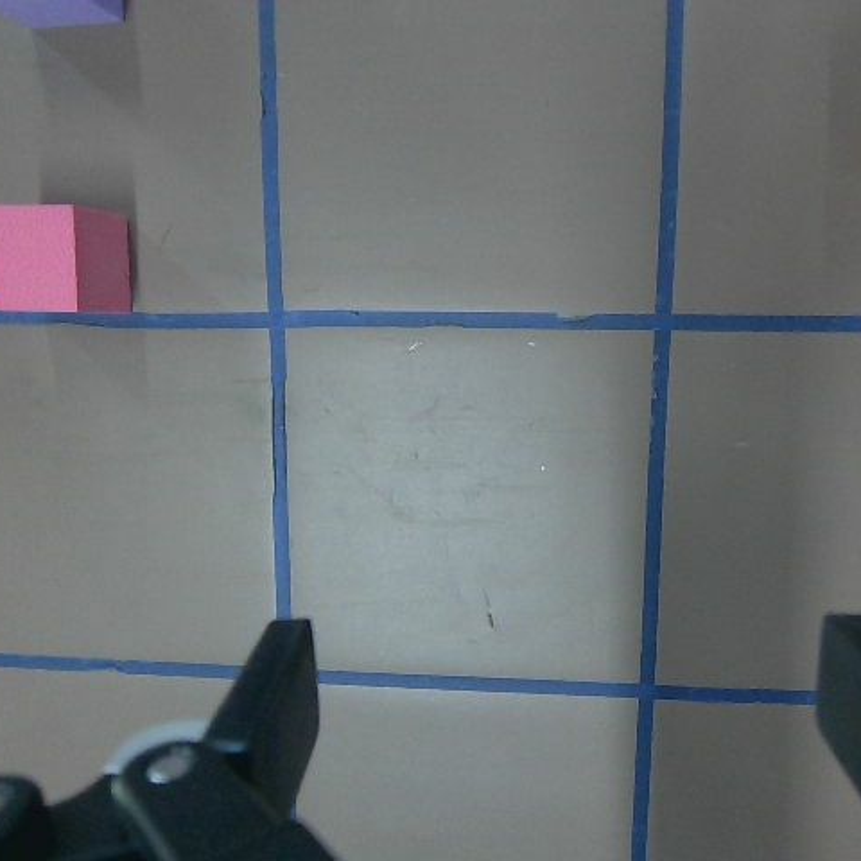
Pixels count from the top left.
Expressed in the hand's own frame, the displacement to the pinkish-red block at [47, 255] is 27.8cm to the left, 6.9cm up and 32.9cm forward.
